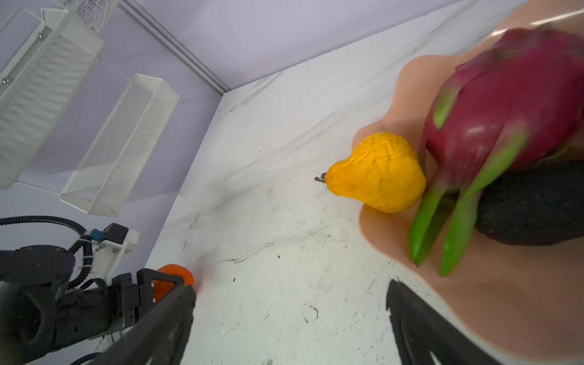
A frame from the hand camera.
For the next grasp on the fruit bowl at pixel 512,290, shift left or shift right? right
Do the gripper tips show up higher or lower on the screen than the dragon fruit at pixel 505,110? lower
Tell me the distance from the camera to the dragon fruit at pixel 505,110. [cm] 13.8
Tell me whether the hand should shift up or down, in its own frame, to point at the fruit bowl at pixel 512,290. down
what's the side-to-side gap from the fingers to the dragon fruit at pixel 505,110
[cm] right by 14.7
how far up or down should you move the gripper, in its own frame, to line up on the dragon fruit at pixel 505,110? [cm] up by 6.5
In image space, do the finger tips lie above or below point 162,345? above
